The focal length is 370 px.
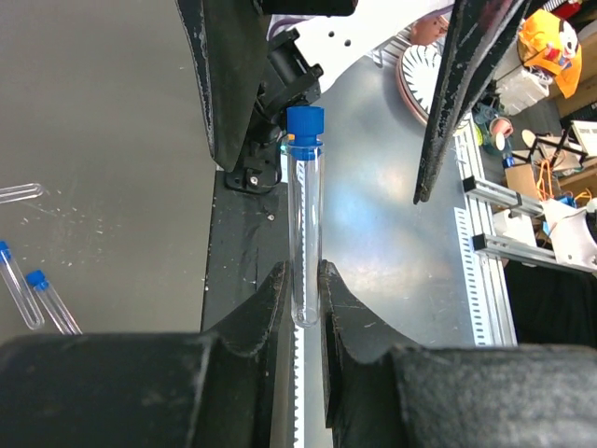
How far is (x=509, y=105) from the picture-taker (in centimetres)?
292.8

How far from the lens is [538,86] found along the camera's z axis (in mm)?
2753

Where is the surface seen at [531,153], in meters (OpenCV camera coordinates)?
(1.695, -0.528, 2.683)

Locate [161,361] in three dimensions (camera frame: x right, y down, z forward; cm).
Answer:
(-1.3, 1.3, 3.3)

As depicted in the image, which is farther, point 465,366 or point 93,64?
point 93,64

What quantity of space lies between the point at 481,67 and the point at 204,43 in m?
0.098

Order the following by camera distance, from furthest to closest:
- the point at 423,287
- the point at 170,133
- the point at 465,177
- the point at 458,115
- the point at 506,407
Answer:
the point at 465,177
the point at 423,287
the point at 170,133
the point at 458,115
the point at 506,407

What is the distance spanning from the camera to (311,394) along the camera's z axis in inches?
17.17

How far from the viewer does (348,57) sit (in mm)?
385

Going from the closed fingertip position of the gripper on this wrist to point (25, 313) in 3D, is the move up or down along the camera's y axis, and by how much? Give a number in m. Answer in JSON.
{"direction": "down", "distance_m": 0.059}

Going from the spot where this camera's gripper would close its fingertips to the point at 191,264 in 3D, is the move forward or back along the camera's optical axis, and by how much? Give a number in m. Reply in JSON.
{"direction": "forward", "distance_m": 0.262}

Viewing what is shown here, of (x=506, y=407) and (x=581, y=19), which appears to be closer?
(x=506, y=407)

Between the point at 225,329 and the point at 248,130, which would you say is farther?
the point at 248,130

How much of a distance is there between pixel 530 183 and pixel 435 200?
2240 millimetres

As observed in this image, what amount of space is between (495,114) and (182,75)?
287.7 centimetres

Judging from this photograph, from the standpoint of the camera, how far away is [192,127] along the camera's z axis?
466 mm

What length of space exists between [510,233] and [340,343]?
839mm

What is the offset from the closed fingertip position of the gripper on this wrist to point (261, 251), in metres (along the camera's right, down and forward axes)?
(-0.053, 0.015, 0.311)

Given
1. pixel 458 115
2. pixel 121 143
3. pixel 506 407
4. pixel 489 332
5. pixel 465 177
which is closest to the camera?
pixel 506 407

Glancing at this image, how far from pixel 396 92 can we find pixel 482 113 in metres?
2.306

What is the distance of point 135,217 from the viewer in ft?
1.298

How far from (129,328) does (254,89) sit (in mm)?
300

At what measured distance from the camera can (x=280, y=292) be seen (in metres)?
0.108

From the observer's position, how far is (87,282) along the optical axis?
352mm

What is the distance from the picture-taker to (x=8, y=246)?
328 millimetres

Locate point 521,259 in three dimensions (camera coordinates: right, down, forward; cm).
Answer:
(45.7, 7.2, 75.6)

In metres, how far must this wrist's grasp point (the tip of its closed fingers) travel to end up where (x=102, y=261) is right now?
0.297
